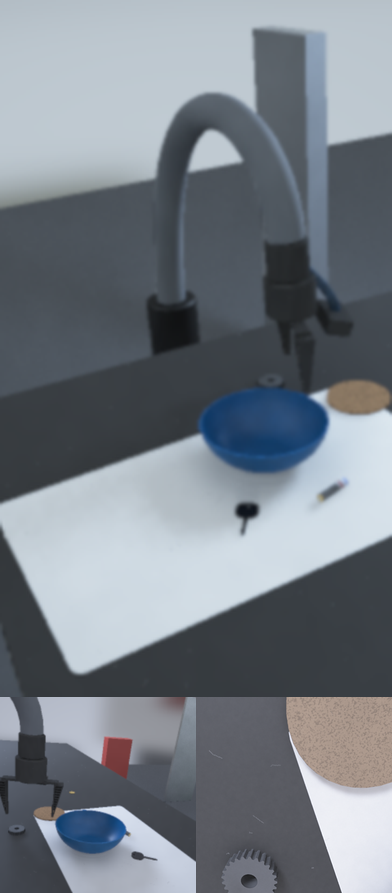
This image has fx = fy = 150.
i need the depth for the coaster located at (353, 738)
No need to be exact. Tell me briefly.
The coaster located at (353, 738) sits about 9 cm away.
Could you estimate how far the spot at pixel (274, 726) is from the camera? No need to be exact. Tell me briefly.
Approximately 9 cm.
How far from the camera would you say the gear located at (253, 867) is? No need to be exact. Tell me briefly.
I'd estimate 10 cm.
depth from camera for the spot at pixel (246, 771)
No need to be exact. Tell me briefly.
Estimated at 9 cm.
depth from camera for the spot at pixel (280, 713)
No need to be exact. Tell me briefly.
Maybe 9 cm.
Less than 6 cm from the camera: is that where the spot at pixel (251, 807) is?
no
